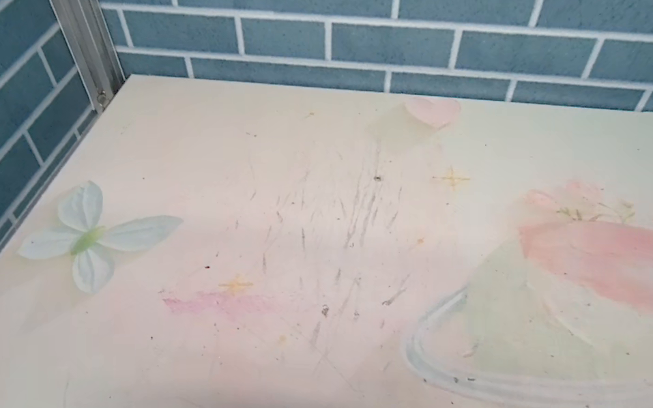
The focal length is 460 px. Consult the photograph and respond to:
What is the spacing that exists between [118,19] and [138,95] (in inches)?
3.33

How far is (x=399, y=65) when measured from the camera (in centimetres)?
49.9

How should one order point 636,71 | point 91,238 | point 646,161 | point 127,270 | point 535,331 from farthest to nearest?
point 636,71 > point 646,161 > point 91,238 > point 127,270 > point 535,331

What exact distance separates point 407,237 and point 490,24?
0.23 m

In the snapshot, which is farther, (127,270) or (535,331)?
(127,270)

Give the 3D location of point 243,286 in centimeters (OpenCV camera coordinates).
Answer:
(-5.8, 5.5, 31.2)

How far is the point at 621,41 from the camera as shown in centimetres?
45.2

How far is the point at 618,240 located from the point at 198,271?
1.004ft

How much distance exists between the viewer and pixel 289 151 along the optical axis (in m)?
0.42

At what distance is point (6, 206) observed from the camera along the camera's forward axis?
16.30 inches

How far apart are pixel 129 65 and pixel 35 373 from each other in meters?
0.37

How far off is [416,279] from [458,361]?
6.4 centimetres

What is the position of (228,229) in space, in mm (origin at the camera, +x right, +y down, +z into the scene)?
(-76, 21, 352)

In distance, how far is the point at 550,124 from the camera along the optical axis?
0.44m

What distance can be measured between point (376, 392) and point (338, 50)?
344 mm

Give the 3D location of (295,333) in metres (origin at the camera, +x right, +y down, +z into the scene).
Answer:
(-0.020, 0.079, 0.284)

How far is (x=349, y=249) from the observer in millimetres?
336

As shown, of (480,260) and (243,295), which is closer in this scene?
(243,295)

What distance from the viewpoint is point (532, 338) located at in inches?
11.09

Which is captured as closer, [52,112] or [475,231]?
[475,231]

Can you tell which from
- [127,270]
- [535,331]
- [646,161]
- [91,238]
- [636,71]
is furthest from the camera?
[636,71]

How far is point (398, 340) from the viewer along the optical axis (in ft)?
0.92

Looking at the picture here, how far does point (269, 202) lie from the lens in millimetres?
372
